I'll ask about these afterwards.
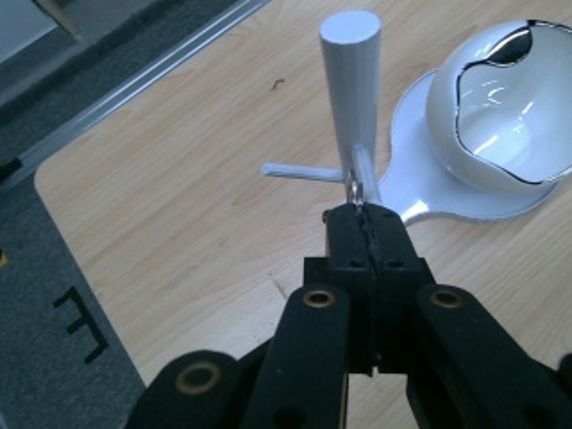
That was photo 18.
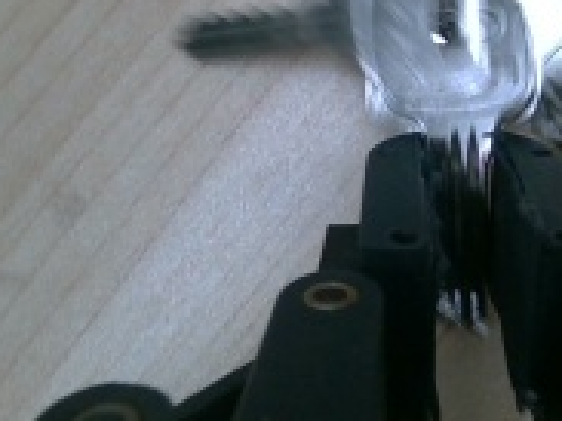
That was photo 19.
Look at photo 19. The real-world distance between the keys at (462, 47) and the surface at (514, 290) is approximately 34 millimetres.
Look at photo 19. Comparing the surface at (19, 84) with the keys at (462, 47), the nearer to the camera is the keys at (462, 47).
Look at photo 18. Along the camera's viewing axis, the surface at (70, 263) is 1103 millimetres out.
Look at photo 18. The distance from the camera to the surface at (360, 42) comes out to 125 millimetres.
